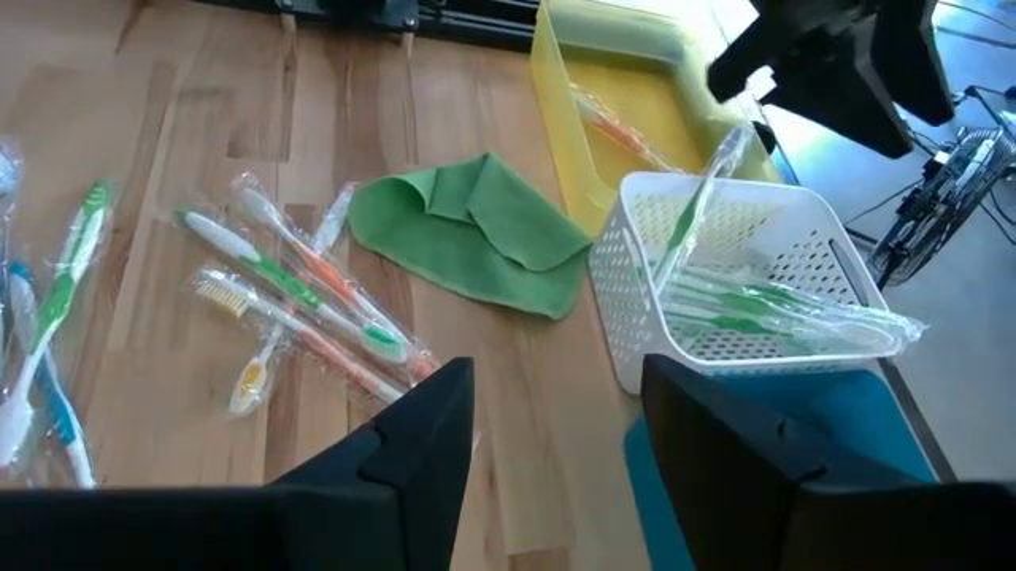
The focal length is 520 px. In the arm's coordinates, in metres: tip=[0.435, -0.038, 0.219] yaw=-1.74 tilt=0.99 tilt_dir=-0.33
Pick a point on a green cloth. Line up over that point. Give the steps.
Green cloth: at (456, 221)
Where the gripper would land: (442, 540)
Gap right in the picture ≈ -0.010 m, ignoring height (the point only appears right of the landing spot because of the viewpoint)
Gap up in the picture ≈ 0.224 m
Picture right, in the arm's axes = (cos(yaw), sin(yaw)) = (cos(-1.74), sin(-1.74)) = (-0.168, -0.986)
Picture up, in the arm's axes = (-sin(yaw), cos(yaw)) = (0.986, -0.168)
Move = gap right × picture right + gap up × picture up = -0.010 × (-0.168, -0.986) + 0.224 × (0.986, -0.168) = (0.223, -0.028) m
Goal = tip + move = (0.435, -0.038) + (0.223, -0.028) = (0.658, -0.066) m
Length of the move = √(0.223² + (-0.028)²) = 0.225 m
Already lined up (within 0.02 m)? 0.225 ≥ 0.02, so no
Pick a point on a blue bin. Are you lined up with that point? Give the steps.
Blue bin: at (842, 403)
Where the gripper would land: (442, 540)
Gap right in the picture ≈ 0.281 m
Gap up in the picture ≈ 0.097 m
Picture right, in the arm's axes = (cos(yaw), sin(yaw)) = (cos(-1.74), sin(-1.74)) = (-0.168, -0.986)
Picture up, in the arm's axes = (-sin(yaw), cos(yaw)) = (0.986, -0.168)
Move = gap right × picture right + gap up × picture up = 0.281 × (-0.168, -0.986) + 0.097 × (0.986, -0.168) = (0.048, -0.293) m
Goal = tip + move = (0.435, -0.038) + (0.048, -0.293) = (0.483, -0.331) m
Length of the move = √(0.048² + (-0.293)²) = 0.297 m
Lined up (within 0.02 m)? 0.297 ≥ 0.02, so no
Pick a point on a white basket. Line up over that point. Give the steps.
White basket: at (773, 232)
Where the gripper would land: (442, 540)
Gap right in the picture ≈ 0.260 m
Gap up in the picture ≈ 0.245 m
Picture right, in the arm's axes = (cos(yaw), sin(yaw)) = (cos(-1.74), sin(-1.74)) = (-0.168, -0.986)
Picture up, in the arm's axes = (-sin(yaw), cos(yaw)) = (0.986, -0.168)
Move = gap right × picture right + gap up × picture up = 0.260 × (-0.168, -0.986) + 0.245 × (0.986, -0.168) = (0.198, -0.298) m
Goal = tip + move = (0.435, -0.038) + (0.198, -0.298) = (0.633, -0.336) m
Length of the move = √(0.198² + (-0.298)²) = 0.358 m
Already lined up (within 0.02 m)? 0.358 ≥ 0.02, so no
